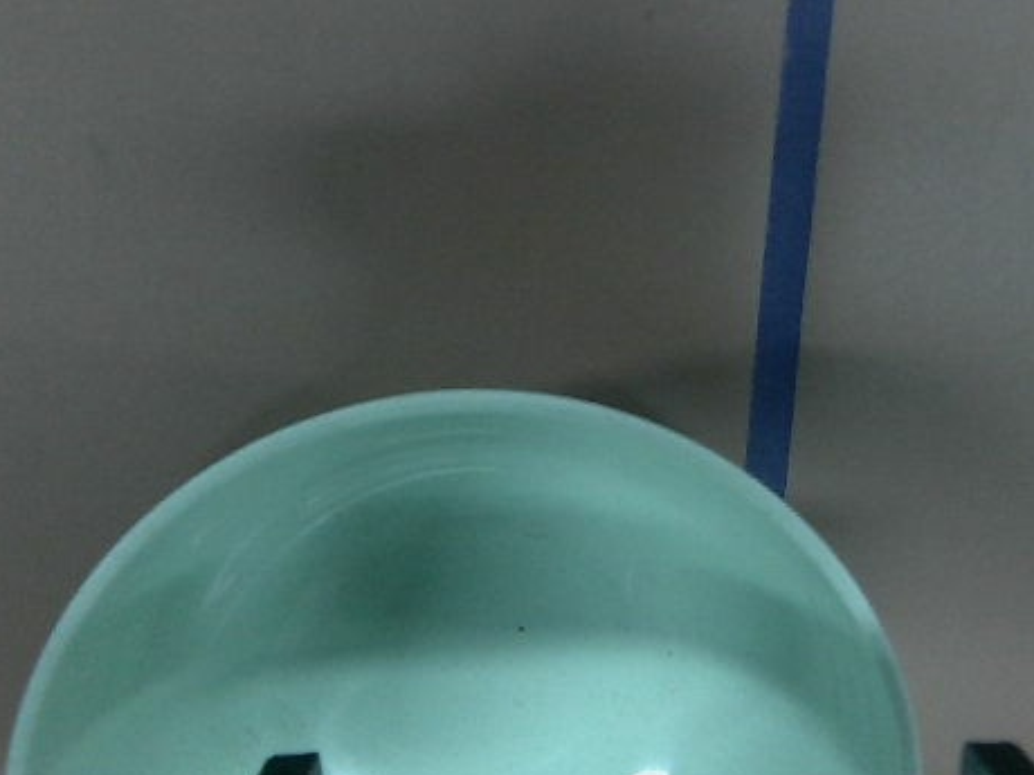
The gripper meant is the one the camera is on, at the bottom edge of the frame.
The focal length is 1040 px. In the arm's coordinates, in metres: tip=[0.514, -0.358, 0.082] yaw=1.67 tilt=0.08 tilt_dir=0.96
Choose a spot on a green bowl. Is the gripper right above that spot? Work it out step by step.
Green bowl: at (590, 686)
Spot straight below the gripper: (597, 617)
Gap right in the picture ≈ -0.001 m
Gap up in the picture ≈ -0.015 m
Picture right, in the arm's axes = (cos(yaw), sin(yaw)) = (cos(1.67), sin(1.67)) = (-0.099, 0.995)
Picture up, in the arm's axes = (-sin(yaw), cos(yaw)) = (-0.995, -0.099)
Move = gap right · picture right + gap up · picture up = -0.001 · (-0.099, 0.995) + (-0.015) · (-0.995, -0.099) = (0.015, 0.000) m
Target = tip + move = (0.514, -0.358) + (0.015, 0.000) = (0.529, -0.358) m
Distance to move = √(0.015² + 0.000²) = 0.015 m
Lined up (within 0.02 m)? 0.015 < 0.02, so yes
